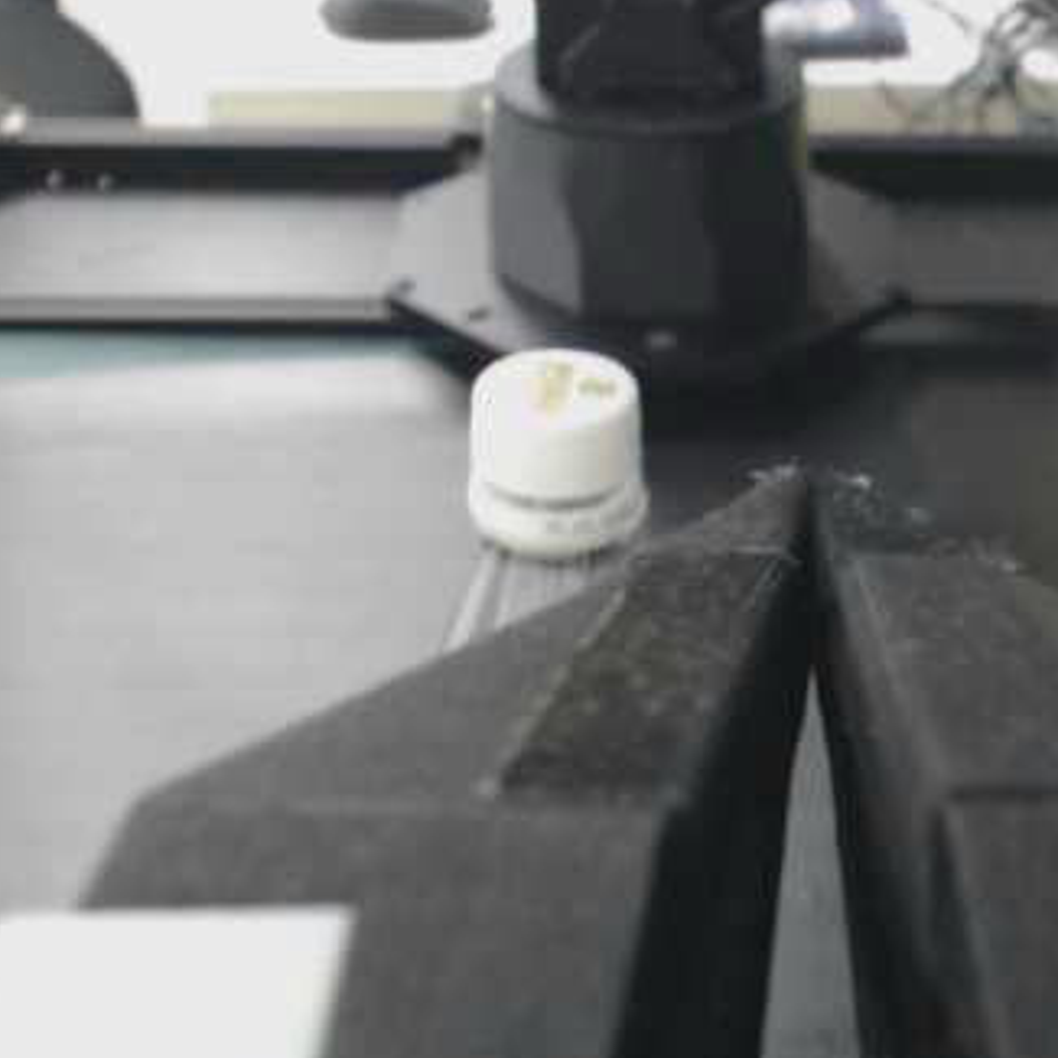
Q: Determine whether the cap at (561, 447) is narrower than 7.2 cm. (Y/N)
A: Y
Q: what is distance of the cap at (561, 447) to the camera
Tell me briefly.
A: Depth: 37.5 cm.
